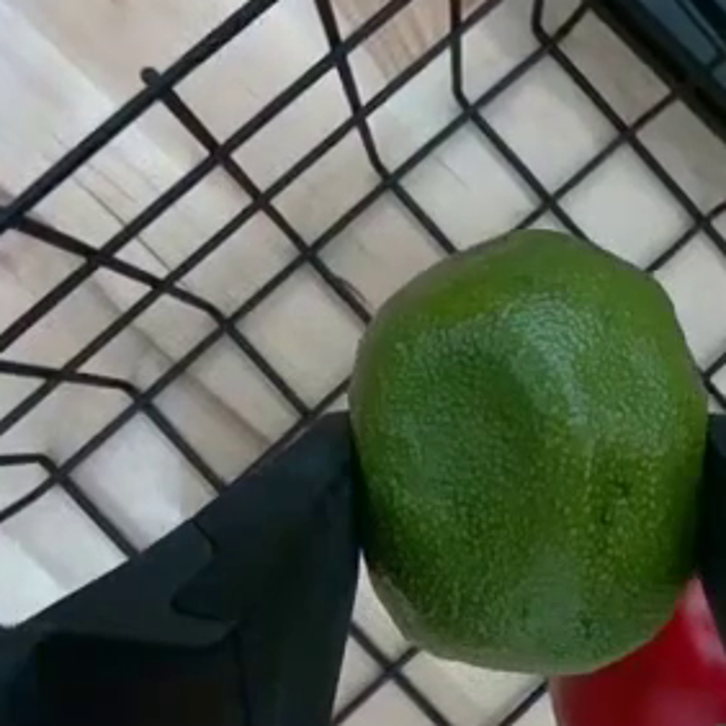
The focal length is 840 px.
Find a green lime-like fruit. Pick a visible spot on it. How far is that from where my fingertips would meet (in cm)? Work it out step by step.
Where the fingertips would meet: pixel (544, 457), depth: about 10.9 cm
Green lime-like fruit: pixel (529, 449), depth: about 8.6 cm
Forward = object depth - fingertip depth = 8.6 - 10.9 = -2.3 cm
Right of the fingertips: about -0.4 cm
Down from the fingertips: about -0.5 cm
Total distance = sqrt(forward^2 + right^2 + down^2) = sqrt((-2.3)^2 + (-0.4)^2 + (-0.5)^2) = 2.4 cm
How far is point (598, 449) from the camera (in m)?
0.086
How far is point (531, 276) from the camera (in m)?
0.091
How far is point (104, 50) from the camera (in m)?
0.192
